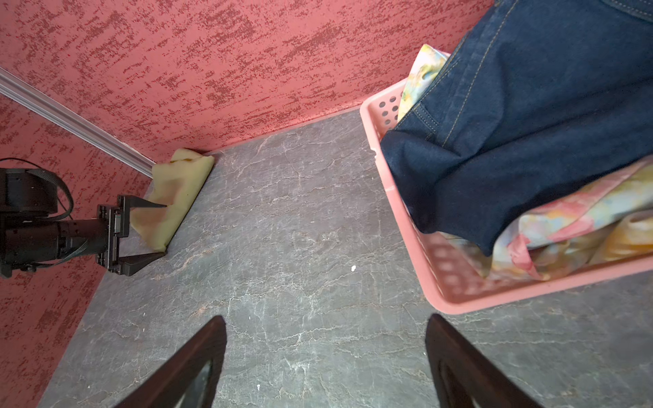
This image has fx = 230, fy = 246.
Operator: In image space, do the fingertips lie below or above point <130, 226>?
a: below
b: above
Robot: a
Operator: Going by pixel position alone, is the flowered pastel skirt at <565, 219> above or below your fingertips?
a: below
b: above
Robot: b
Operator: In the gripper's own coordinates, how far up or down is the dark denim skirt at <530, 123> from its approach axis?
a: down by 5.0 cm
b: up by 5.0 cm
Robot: b
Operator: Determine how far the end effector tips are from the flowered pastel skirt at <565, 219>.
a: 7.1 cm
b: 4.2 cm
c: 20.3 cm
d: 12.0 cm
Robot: c
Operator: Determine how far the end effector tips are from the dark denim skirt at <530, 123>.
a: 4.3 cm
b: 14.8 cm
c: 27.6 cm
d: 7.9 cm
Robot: c
